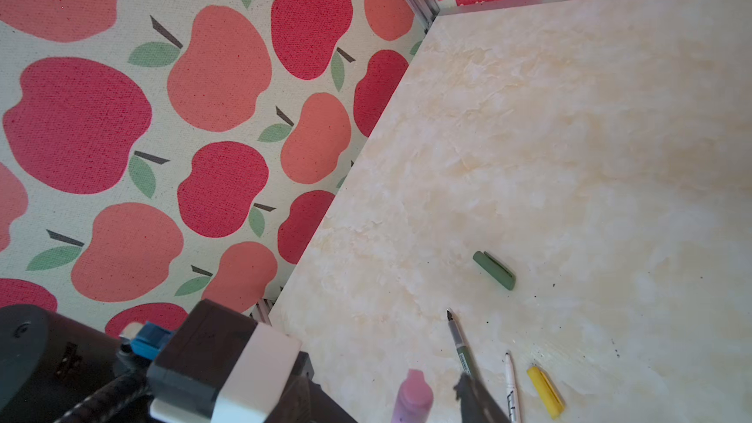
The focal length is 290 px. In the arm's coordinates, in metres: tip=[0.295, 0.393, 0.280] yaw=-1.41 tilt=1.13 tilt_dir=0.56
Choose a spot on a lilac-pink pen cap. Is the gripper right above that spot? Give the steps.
Lilac-pink pen cap: at (415, 396)
Spot straight below the gripper: (407, 391)
Gap right in the image ≈ 0.003 m
Gap up in the image ≈ -0.001 m
Image right, in the arm's axes = (cos(yaw), sin(yaw)) = (cos(-1.41), sin(-1.41)) = (0.160, -0.987)
Image up, in the arm's axes = (-sin(yaw), cos(yaw)) = (0.987, 0.160)
Move = gap right · image right + gap up · image up = 0.003 · (0.160, -0.987) + (-0.001) · (0.987, 0.160) = (-0.001, -0.003) m
Target = tip + move = (0.295, 0.393) + (-0.001, -0.003) = (0.294, 0.390) m
Length of the move = √((-0.001)² + (-0.003)²) = 0.003 m
Lined up (within 0.02 m)? 0.003 < 0.02, so yes
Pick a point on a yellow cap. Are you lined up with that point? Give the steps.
Yellow cap: at (543, 385)
Spot straight below the gripper: (407, 391)
Gap right in the image ≈ -0.013 m, after correcting for the viewing angle (in raw pixels, the point is right of the landing spot)
Gap up in the image ≈ 0.008 m
Image right, in the arm's axes = (cos(yaw), sin(yaw)) = (cos(-1.41), sin(-1.41)) = (0.160, -0.987)
Image up, in the arm's axes = (-sin(yaw), cos(yaw)) = (0.987, 0.160)
Move = gap right · image right + gap up · image up = -0.013 · (0.160, -0.987) + 0.008 · (0.987, 0.160) = (0.006, 0.014) m
Target = tip + move = (0.295, 0.393) + (0.006, 0.014) = (0.301, 0.407) m
Length of the move = √(0.006² + 0.014²) = 0.015 m
Lined up (within 0.02 m)? 0.015 < 0.02, so yes
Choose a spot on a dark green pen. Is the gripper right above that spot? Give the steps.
Dark green pen: at (462, 347)
Spot straight below the gripper: (407, 391)
Gap right in the image ≈ -0.090 m, after correcting for the viewing angle (in raw pixels, the point is right of the landing spot)
Gap up in the image ≈ 0.048 m
Image right, in the arm's axes = (cos(yaw), sin(yaw)) = (cos(-1.41), sin(-1.41)) = (0.160, -0.987)
Image up, in the arm's axes = (-sin(yaw), cos(yaw)) = (0.987, 0.160)
Move = gap right · image right + gap up · image up = -0.090 · (0.160, -0.987) + 0.048 · (0.987, 0.160) = (0.033, 0.097) m
Target = tip + move = (0.295, 0.393) + (0.033, 0.097) = (0.328, 0.490) m
Length of the move = √(0.033² + 0.097²) = 0.102 m
Lined up (within 0.02 m)? 0.102 ≥ 0.02, so no
